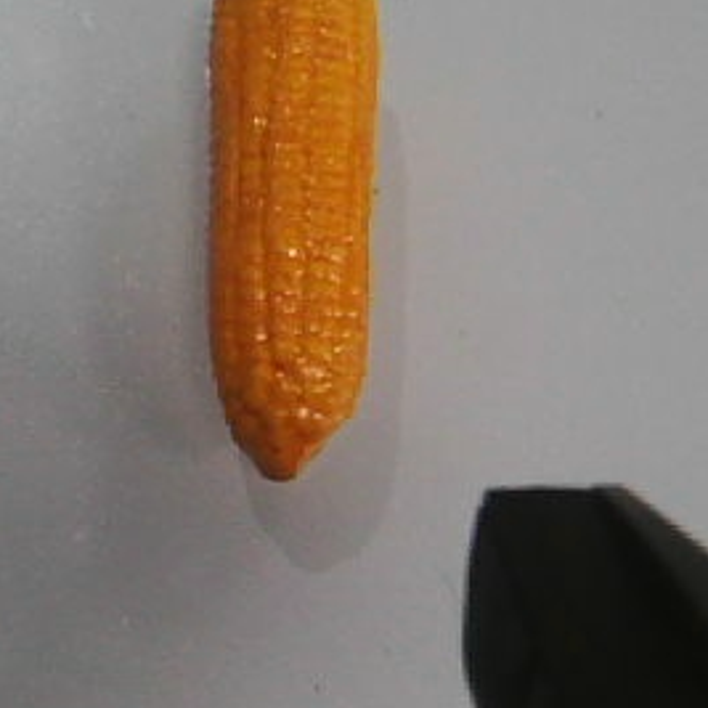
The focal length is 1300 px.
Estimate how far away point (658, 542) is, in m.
0.10
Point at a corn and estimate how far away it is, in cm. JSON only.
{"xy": [298, 11], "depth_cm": 31.9}
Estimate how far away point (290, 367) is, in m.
0.30
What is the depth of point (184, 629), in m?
0.31
